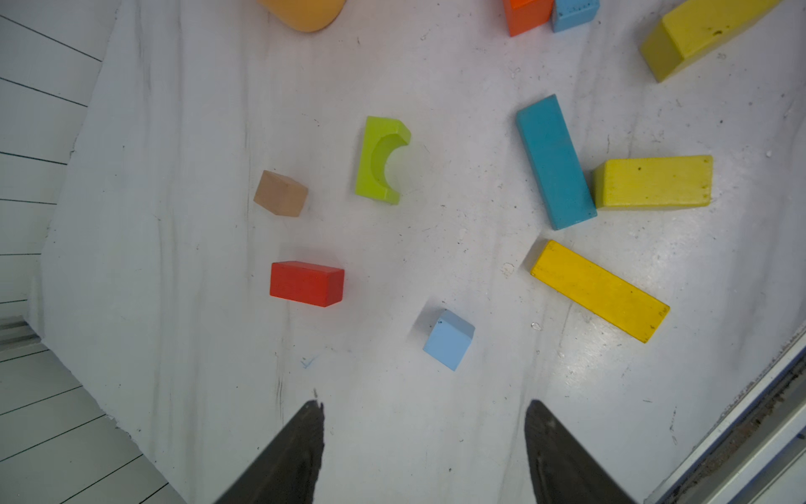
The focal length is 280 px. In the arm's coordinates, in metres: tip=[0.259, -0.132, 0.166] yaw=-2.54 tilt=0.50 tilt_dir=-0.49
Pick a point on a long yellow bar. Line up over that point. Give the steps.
Long yellow bar: at (600, 290)
Spot straight below the gripper: (459, 310)
Offset right in the picture ≈ 0.102 m
Offset up in the picture ≈ 0.022 m
Picture right, in the arm's axes = (cos(yaw), sin(yaw)) = (cos(-2.54), sin(-2.54)) = (-0.824, -0.566)
Picture up, in the arm's axes = (-sin(yaw), cos(yaw)) = (0.566, -0.824)
Move = offset right × picture right + offset up × picture up = 0.102 × (-0.824, -0.566) + 0.022 × (0.566, -0.824) = (-0.072, -0.076) m
Target = tip + move = (0.259, -0.132) + (-0.072, -0.076) = (0.187, -0.208) m
Distance to move = √((-0.072)² + (-0.076)²) = 0.105 m
Lined up to begin with (within 0.02 m)? 0.105 ≥ 0.02, so no
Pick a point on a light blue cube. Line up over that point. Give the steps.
Light blue cube: at (449, 339)
Spot straight below the gripper: (459, 310)
Offset right in the picture ≈ -0.004 m
Offset up in the picture ≈ -0.015 m
Picture right, in the arm's axes = (cos(yaw), sin(yaw)) = (cos(-2.54), sin(-2.54)) = (-0.824, -0.566)
Picture up, in the arm's axes = (-sin(yaw), cos(yaw)) = (0.566, -0.824)
Move = offset right × picture right + offset up × picture up = -0.004 × (-0.824, -0.566) + (-0.015) × (0.566, -0.824) = (-0.005, 0.015) m
Target = tip + move = (0.259, -0.132) + (-0.005, 0.015) = (0.254, -0.117) m
Distance to move = √((-0.005)² + 0.015²) = 0.016 m
Lined up to begin with (within 0.02 m)? 0.016 < 0.02, so yes
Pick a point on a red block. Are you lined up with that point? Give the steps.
Red block: at (306, 283)
Spot straight below the gripper: (459, 310)
Offset right in the picture ≈ -0.130 m
Offset up in the picture ≈ 0.021 m
Picture right, in the arm's axes = (cos(yaw), sin(yaw)) = (cos(-2.54), sin(-2.54)) = (-0.824, -0.566)
Picture up, in the arm's axes = (-sin(yaw), cos(yaw)) = (0.566, -0.824)
Move = offset right × picture right + offset up × picture up = -0.130 × (-0.824, -0.566) + 0.021 × (0.566, -0.824) = (0.119, 0.056) m
Target = tip + move = (0.259, -0.132) + (0.119, 0.056) = (0.378, -0.076) m
Distance to move = √(0.119² + 0.056²) = 0.132 m
Lined up (within 0.02 m)? 0.132 ≥ 0.02, so no
